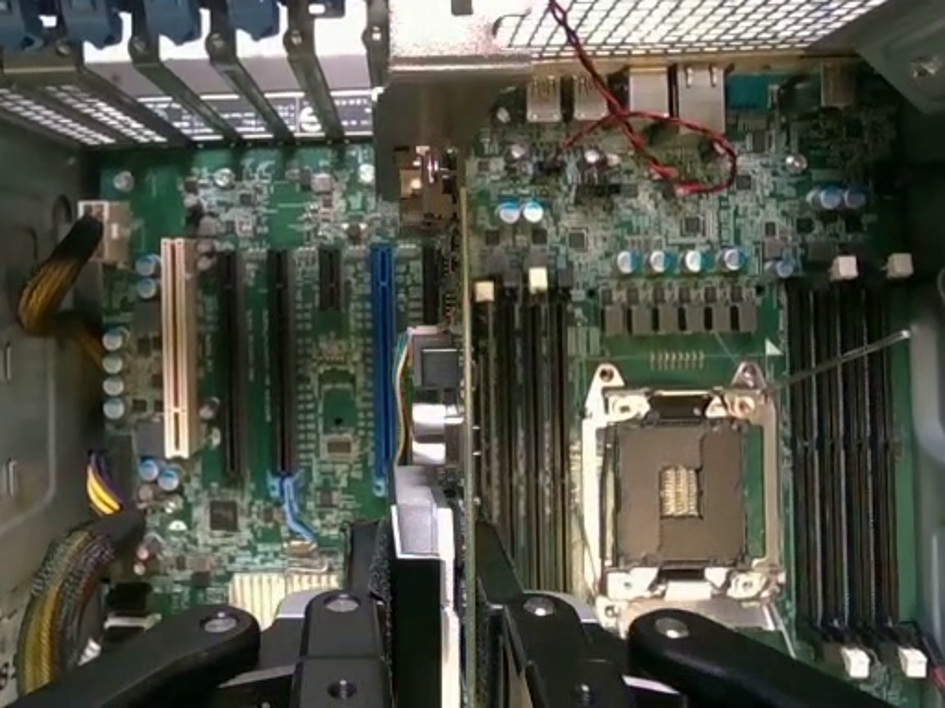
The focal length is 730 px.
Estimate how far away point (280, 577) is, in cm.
29.2
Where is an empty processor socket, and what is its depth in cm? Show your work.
Pixel: (672, 487)
Opposite edges: (581, 497), (779, 491)
Size in the image = sqrt((779 - 581)^2 + (497 - 491)^2) = 198 px
True size ≈ 7.8 cm
Depth = focal length * true size / size in the image = 730 * 7.8 / 198 = 28.8 cm
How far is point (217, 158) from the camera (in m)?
0.300
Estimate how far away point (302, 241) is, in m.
0.298
